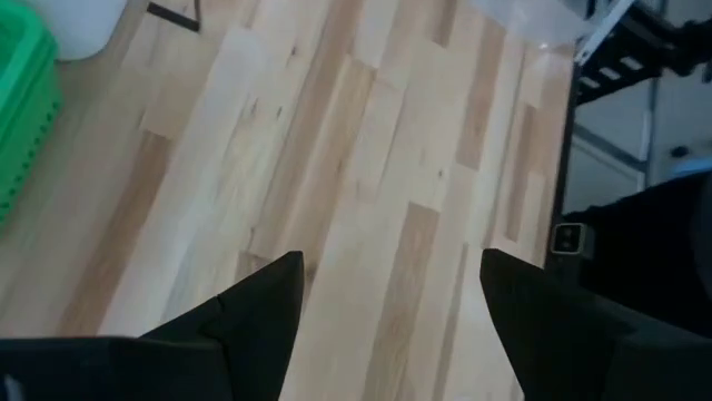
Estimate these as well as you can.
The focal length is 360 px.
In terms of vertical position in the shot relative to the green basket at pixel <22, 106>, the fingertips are further down.
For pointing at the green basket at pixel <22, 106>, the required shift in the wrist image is up.
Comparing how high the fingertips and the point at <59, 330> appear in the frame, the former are higher.
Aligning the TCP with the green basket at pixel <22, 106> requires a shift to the left.
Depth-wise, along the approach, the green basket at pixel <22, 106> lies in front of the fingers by 0.152m.
